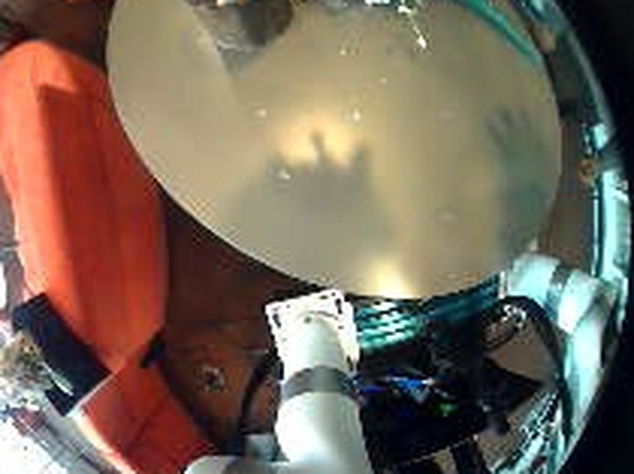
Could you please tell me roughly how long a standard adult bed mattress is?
About two metres
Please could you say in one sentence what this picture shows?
It is a distorted wide-angle view of a large shiny beige surface surrounded by an orange object, white tubular parts and dark cables.
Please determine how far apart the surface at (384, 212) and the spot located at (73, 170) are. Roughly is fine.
~0.80 m.
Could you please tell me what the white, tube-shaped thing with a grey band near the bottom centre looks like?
A white pipe or robot arm segment
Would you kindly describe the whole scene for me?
A large, pale, shiny rounded surface fills the upper middle of the view, with blurry dark shapes and bright glints on it. A long orange object with a black band runs down the left side, over a reddish-brown background. Along the bottom and right are white tube-like parts, dark cables and teal-tinted edges, all seen through a strongly curved wide-angle view.
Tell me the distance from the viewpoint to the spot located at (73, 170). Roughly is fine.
~0.39 m.
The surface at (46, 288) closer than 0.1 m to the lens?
Nope.
